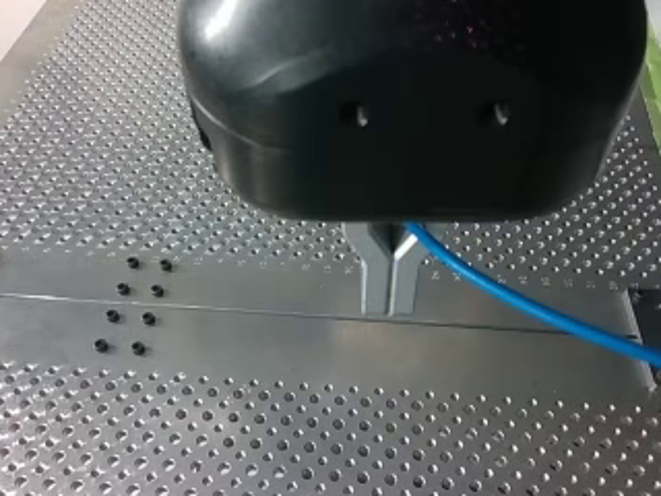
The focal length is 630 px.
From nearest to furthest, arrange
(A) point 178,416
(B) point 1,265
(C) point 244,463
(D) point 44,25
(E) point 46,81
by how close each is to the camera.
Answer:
1. (C) point 244,463
2. (A) point 178,416
3. (B) point 1,265
4. (E) point 46,81
5. (D) point 44,25

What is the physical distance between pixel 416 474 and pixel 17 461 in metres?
0.286

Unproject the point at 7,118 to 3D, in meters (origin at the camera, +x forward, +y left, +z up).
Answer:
(0.723, 0.364, 0.145)

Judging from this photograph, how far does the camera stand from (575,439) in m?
0.465

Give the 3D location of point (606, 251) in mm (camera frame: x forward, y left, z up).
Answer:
(595, -262, -3)

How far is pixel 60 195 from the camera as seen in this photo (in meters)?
0.640

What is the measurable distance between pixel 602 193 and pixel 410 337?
0.918ft

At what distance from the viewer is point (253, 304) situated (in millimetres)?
548

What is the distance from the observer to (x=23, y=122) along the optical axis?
0.717 metres

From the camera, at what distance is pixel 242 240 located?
1.966 ft

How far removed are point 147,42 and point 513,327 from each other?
1.964 ft

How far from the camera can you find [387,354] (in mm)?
515

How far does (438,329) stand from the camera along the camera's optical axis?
532mm

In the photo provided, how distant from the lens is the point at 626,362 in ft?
1.678

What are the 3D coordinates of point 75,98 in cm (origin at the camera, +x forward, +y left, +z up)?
(75.1, 29.9, 17.5)

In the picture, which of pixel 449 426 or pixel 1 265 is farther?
pixel 1 265

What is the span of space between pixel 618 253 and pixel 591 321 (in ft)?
0.303

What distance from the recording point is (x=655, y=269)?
0.579 meters

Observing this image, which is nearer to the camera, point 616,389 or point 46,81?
point 616,389

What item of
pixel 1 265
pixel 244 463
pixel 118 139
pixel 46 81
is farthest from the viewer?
pixel 46 81

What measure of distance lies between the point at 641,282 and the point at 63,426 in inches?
19.82

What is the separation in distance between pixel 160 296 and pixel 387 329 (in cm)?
20.1

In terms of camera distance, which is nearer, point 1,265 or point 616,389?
point 616,389
